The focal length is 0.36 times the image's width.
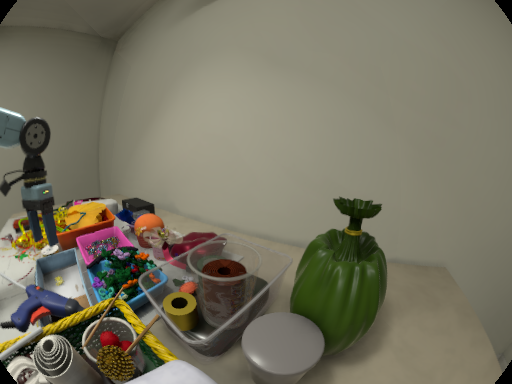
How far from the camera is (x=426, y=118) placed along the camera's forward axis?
32.9 cm

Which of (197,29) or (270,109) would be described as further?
(197,29)

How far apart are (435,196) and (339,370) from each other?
19.61 inches

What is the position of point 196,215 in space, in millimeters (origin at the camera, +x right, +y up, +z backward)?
(-259, -102, -771)

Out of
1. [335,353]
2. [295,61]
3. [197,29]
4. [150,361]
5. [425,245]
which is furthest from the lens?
[197,29]

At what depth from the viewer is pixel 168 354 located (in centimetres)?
11.9

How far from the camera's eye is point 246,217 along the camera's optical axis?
64.9 cm

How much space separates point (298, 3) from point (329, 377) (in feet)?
3.264

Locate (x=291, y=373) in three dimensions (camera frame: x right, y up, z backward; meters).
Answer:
(0.031, -0.161, -0.105)

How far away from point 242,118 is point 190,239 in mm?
426

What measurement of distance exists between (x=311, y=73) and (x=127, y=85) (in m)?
1.381

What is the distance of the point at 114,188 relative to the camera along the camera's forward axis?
126.6 centimetres

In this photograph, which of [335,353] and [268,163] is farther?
[268,163]

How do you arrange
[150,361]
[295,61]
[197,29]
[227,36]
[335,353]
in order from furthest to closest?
[197,29], [227,36], [295,61], [335,353], [150,361]

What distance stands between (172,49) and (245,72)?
1.945 ft

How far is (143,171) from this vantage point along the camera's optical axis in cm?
95.8

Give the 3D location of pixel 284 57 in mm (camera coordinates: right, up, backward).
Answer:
(95, 447, -496)

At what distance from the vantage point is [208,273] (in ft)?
0.705

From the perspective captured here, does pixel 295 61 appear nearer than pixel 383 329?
No

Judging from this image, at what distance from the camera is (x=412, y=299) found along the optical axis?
0.813ft

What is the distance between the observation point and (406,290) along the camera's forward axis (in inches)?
11.09

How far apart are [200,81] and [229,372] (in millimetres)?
899

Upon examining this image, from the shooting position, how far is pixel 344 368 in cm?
14.8
